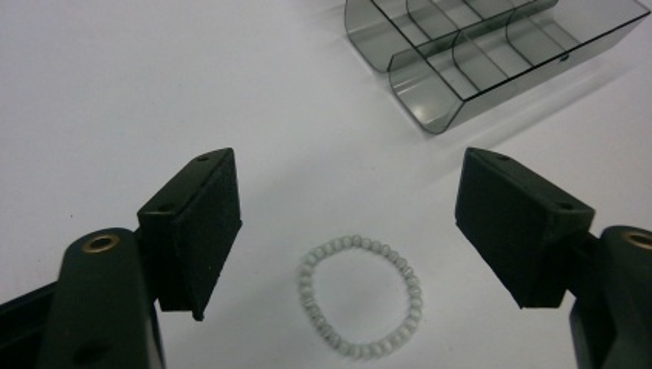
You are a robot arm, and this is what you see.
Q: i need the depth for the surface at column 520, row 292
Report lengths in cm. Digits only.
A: 8
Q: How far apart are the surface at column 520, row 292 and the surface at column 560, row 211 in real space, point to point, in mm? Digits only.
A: 24
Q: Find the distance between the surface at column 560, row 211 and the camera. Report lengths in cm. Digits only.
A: 7
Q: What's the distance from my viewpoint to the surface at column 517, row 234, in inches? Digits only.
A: 3
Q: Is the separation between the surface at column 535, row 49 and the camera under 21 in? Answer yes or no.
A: Yes
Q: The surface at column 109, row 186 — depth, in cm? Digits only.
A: 20
